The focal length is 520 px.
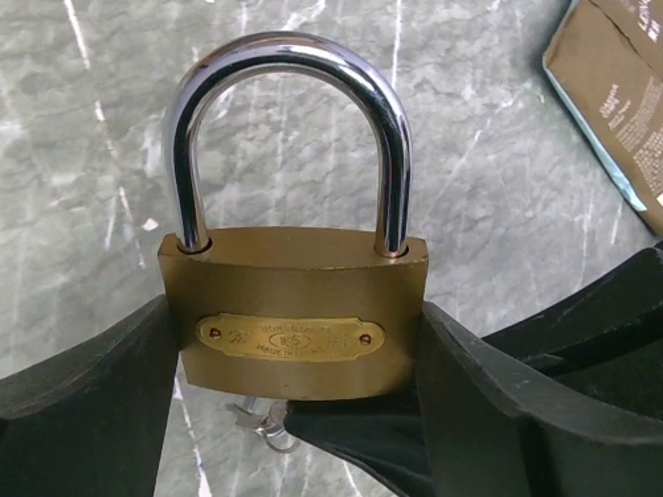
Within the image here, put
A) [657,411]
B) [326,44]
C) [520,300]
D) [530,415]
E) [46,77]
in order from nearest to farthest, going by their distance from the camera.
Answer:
[530,415] < [326,44] < [657,411] < [46,77] < [520,300]

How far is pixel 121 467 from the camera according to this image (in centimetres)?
9.9

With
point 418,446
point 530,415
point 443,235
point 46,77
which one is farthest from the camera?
point 443,235

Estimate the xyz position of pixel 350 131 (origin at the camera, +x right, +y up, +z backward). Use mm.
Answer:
(11, 71, -314)

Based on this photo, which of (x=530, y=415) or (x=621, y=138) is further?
(x=621, y=138)

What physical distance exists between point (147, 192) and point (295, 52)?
0.569 ft

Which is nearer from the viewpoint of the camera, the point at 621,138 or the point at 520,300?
the point at 520,300

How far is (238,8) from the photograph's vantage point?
0.275 metres

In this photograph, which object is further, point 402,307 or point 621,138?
point 621,138

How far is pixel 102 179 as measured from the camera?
236 mm

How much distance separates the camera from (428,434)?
125 mm

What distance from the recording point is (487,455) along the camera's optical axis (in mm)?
81

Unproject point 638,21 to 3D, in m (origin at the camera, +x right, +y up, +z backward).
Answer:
(0.268, 0.198, -0.453)

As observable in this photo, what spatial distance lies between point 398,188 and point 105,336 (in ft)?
0.231

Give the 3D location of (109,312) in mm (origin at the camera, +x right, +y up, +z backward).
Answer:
(-103, -30, -237)

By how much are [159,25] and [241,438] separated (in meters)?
0.215

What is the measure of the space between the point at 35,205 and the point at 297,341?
154 mm

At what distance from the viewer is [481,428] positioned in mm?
85

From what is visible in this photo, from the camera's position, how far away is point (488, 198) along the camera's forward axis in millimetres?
384

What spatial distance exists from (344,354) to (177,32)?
0.198m

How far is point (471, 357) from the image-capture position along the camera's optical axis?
0.100 meters

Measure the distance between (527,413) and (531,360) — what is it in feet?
0.268

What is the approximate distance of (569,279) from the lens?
17.30 inches
